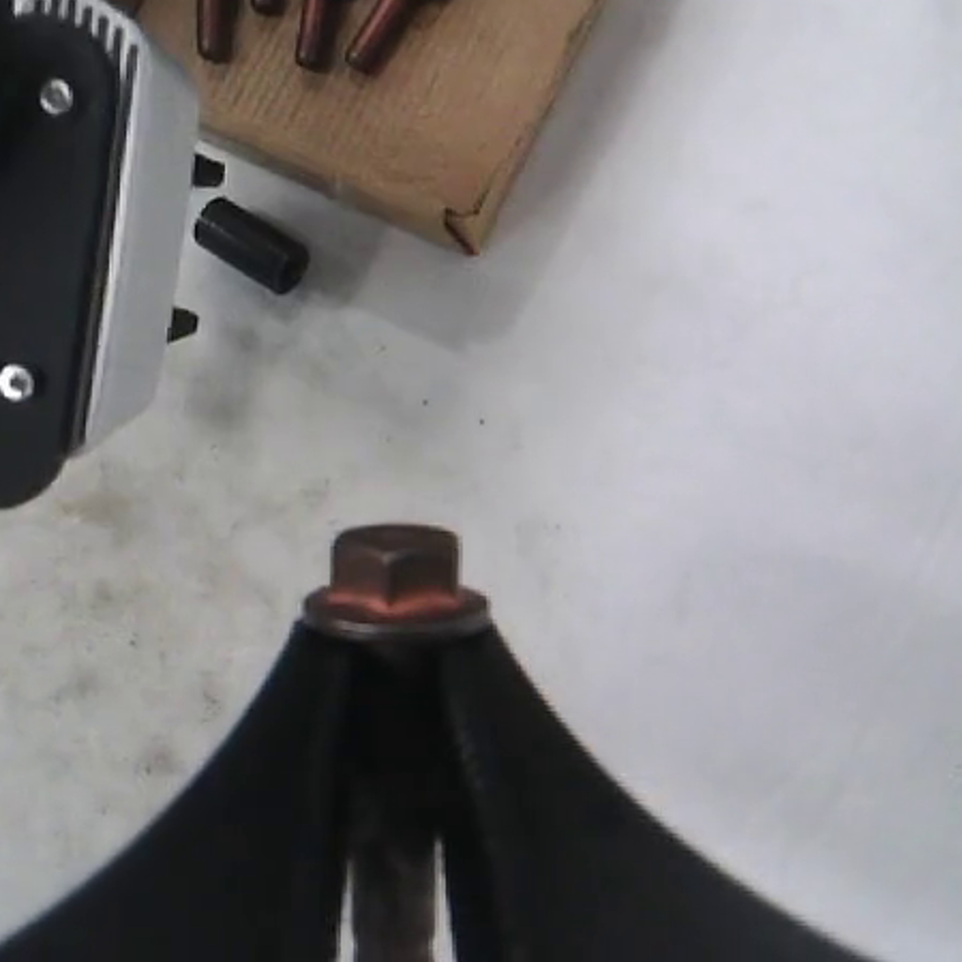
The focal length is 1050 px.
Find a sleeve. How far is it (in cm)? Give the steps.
Pixel: (247, 245)
Edges: (200, 212), (303, 277)
Size in pixels = √((303 − 200)² + (277 − 212)²) = 122 px
Physical size ≈ 3.8 cm
Depth = focal length × physical size / size in pixels = 1050 × 3.8 / 122 = 32.7 cm
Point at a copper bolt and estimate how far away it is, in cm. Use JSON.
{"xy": [395, 585], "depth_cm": 10.6}
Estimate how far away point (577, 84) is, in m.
0.325
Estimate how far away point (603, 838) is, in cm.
7.4
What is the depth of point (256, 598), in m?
0.322
